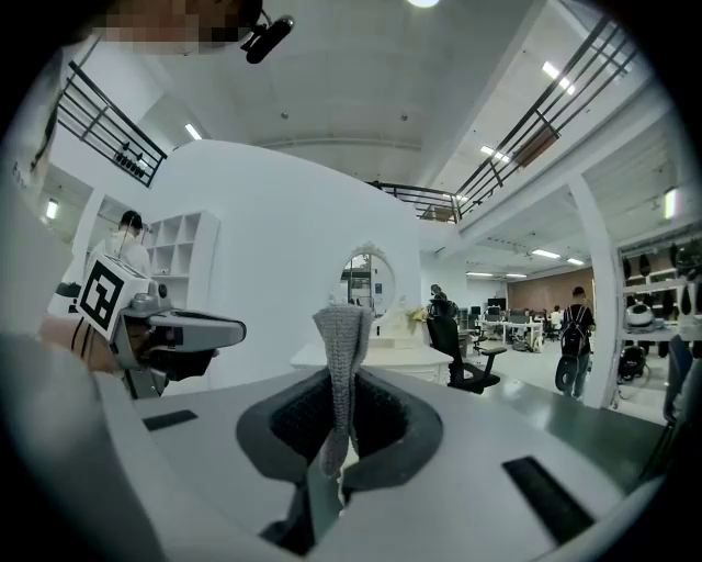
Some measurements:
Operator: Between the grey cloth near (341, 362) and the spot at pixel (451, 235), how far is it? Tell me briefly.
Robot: approx 12.9 feet
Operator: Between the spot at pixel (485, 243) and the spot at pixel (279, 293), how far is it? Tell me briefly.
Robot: approx 13.8 feet
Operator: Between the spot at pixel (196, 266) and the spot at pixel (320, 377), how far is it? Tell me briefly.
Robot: approx 5.6 feet
